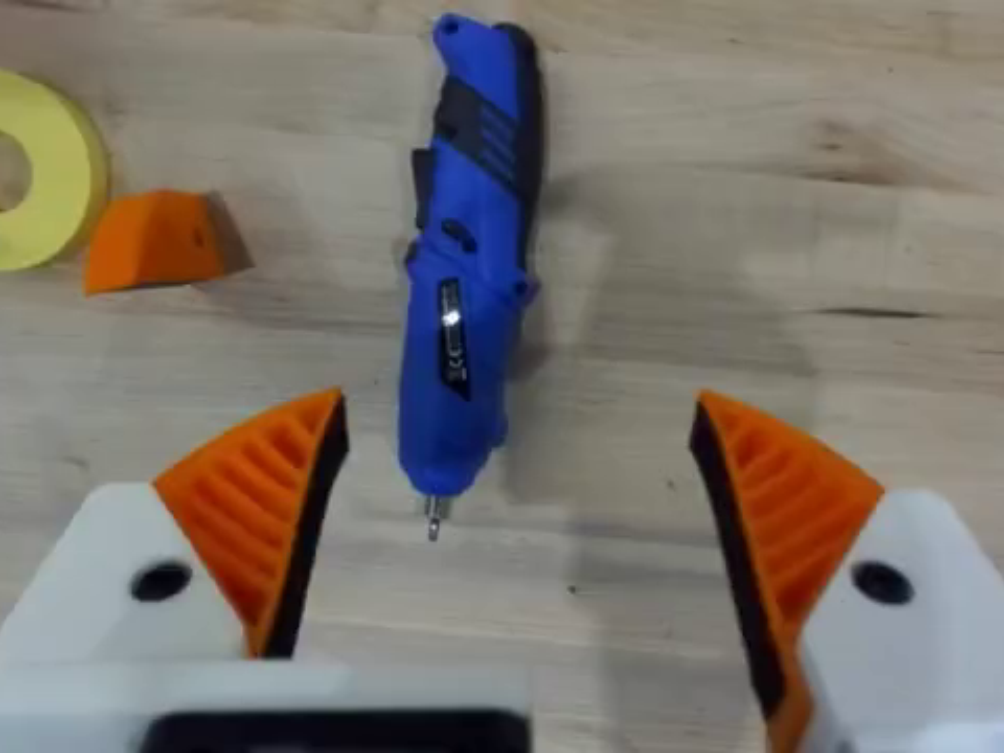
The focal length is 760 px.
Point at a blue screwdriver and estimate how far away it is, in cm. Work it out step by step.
Location: (480, 164)
Endpoints: (407, 276), (537, 283)
Span in the image = √((537 − 407)² + (283 − 276)²) = 130 px
Real span ≈ 5.6 cm
Depth = focal length × real span / span in the image = 760 × 5.6 / 130 = 32.7 cm
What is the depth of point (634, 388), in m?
0.368
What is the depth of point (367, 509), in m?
0.378
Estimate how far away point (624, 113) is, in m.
0.348
